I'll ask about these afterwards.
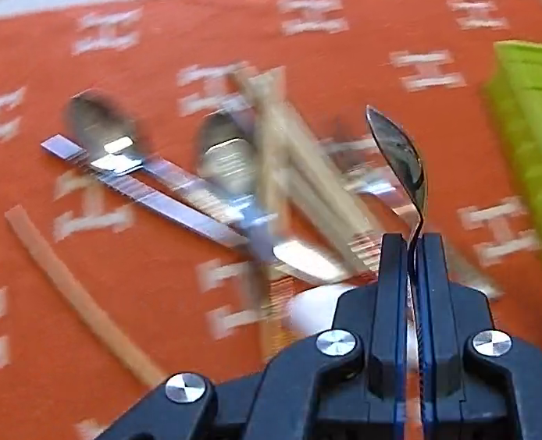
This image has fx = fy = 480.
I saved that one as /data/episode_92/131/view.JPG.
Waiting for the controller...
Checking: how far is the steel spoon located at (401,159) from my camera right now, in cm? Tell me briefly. Its depth is about 13.2 centimeters.
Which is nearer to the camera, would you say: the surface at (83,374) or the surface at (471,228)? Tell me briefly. Pretty sure it's the surface at (83,374).
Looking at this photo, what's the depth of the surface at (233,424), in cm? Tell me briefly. 7.6 centimeters or so.
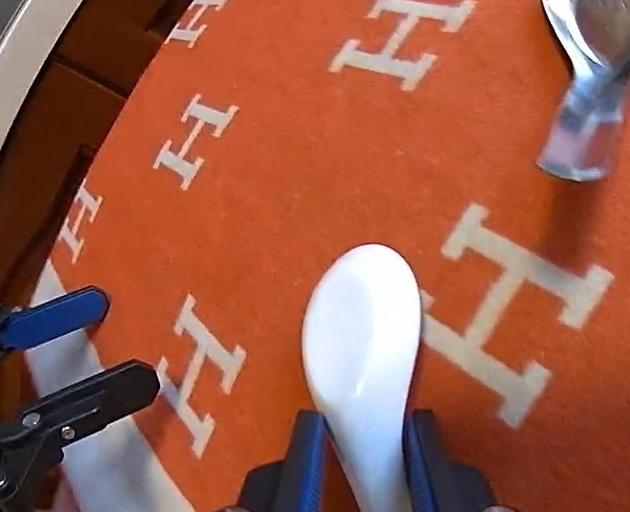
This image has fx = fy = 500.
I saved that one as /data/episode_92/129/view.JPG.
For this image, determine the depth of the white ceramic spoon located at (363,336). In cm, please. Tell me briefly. I'd estimate 12.5 centimeters.
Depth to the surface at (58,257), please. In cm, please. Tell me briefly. The surface at (58,257) sits about 30.8 centimeters away.
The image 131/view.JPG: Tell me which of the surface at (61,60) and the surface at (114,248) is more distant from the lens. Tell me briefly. Looks like the surface at (61,60).
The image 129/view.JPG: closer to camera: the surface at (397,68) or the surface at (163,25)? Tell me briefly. The surface at (397,68) is nearer the lens.
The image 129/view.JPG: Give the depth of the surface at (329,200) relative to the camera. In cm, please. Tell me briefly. The camera is 16.8 centimeters from the surface at (329,200).
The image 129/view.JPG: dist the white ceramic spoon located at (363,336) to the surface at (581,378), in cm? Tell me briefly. I get 5.5 centimeters.
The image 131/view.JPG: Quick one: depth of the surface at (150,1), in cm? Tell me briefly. Roughly 37.0 centimeters.
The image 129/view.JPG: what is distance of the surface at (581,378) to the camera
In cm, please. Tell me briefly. Estimated at 10.2 centimeters.
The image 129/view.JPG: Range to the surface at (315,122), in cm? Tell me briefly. The depth is 18.4 centimeters.
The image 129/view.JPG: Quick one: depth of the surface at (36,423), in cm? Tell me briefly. Around 13.8 centimeters.
